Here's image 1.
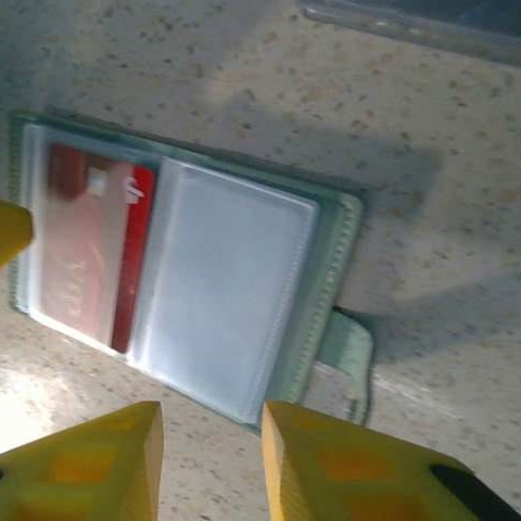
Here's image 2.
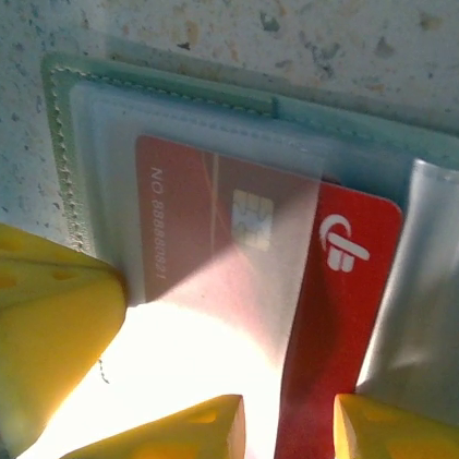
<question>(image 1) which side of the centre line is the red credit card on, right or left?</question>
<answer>left</answer>
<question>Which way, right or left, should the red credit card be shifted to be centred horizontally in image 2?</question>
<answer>left</answer>
